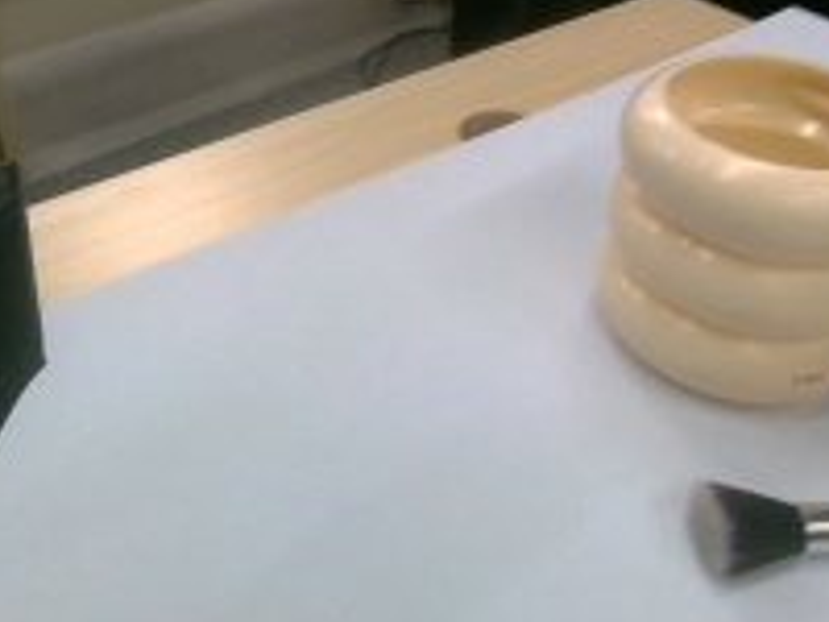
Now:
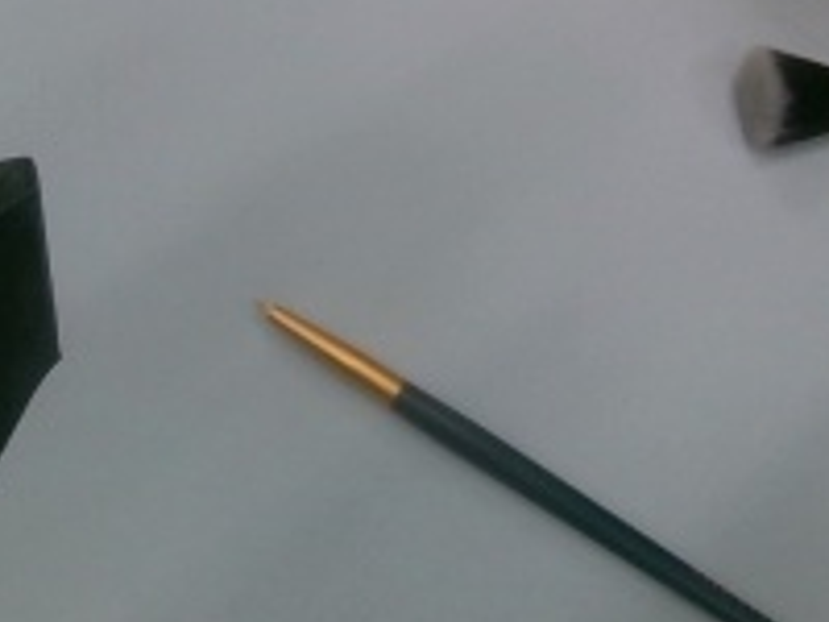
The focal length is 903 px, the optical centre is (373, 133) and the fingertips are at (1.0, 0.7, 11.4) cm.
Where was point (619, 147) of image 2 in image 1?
[591, 581]
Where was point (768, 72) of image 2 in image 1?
[711, 503]
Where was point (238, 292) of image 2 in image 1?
out of view
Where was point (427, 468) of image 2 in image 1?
out of view
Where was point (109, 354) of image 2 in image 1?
out of view
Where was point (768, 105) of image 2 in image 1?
[716, 533]
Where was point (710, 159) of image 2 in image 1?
[675, 588]
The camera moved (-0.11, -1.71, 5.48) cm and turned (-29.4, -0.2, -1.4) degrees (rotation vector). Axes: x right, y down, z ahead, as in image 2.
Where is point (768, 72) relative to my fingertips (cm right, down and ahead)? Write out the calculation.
Same point in image 1: (711, 503)
Lens distortion: small
Corrected for the turn = (711, 503) rotated by (29.4, 0.2, 1.4) degrees = (688, 28)
Shift in x = 688 - 768 = -80 px
Pixels from centre = 688 - 373 = 315 px
Depth = (focal length * move right - pixels from centre * move ahead) / shift = (903 * (-0.11) - 315 * 5.48) / (-80) = (-99.33 - 1726.2) / (-80) = -1825.53 / (-80) = 22.8 cm
Right of the camera = (x - centre x) * depth / focal length = (768 - 373) * 22.8 / 903 = 10.0 cm
Down from the camera = (y - centre y) * depth / focal length = (72 - 133) * 22.8 / 903 = -1.5 cm
Offset = (right, down, depth) - fingertips = (10.0, -1.5, 22.8) - (1.0, 0.7, 11.4) = (9.0, -2.2, 11.4) cm
Between the fingers? no
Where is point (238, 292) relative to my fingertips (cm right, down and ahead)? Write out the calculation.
Same point in image 1: out of view, so can't triangulate
Depth ~ 21.8 cm
Right of the camera = (x - centre x) * depth / focal length = (238 - 373) * 21.8 / 903 = -3.3 cm
Down from the camera = (y - centre y) * depth / focal length = (292 - 133) * 21.8 / 903 = 3.8 cm
Offset = (right, down, depth) - fingertips = (-3.3, 3.8, 21.8) - (1.0, 0.7, 11.4) = (-4.3, 3.1, 10.4) cm
Between the fingers? no
